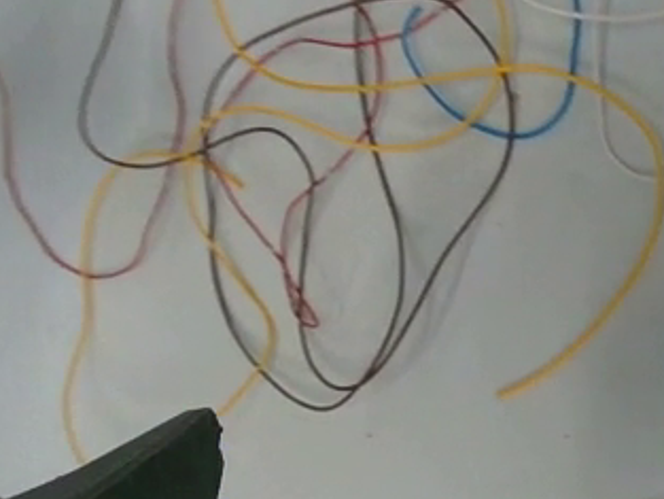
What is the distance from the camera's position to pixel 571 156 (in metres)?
0.29

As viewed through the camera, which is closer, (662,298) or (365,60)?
(662,298)

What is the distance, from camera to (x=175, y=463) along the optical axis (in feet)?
0.42

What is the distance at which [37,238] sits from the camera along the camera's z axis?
44.9 centimetres

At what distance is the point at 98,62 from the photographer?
430 millimetres

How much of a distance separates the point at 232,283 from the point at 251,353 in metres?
0.03

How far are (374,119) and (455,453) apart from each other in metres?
0.14

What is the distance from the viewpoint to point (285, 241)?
0.36 meters

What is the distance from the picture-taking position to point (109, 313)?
1.373 ft

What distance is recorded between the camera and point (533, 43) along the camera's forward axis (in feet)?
1.00

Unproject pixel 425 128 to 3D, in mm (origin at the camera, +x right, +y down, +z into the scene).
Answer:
(37, -46, 327)

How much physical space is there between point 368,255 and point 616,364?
11.0 centimetres

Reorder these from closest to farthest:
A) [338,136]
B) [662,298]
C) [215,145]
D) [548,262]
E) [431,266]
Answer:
[662,298], [548,262], [431,266], [338,136], [215,145]

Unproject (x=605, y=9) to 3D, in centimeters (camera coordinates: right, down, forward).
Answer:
(9.6, -8.4, 28.9)

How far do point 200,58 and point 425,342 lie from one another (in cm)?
16.9

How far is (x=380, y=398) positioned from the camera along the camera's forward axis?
0.33m

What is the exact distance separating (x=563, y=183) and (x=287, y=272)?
12.5 centimetres

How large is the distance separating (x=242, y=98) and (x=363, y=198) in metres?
0.08

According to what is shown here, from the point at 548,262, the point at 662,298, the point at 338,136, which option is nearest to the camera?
the point at 662,298

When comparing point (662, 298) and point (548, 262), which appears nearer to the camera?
point (662, 298)

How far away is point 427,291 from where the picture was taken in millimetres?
320

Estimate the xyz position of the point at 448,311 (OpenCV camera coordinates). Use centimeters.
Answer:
(4.5, 2.4, 31.6)

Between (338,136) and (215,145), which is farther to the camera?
(215,145)
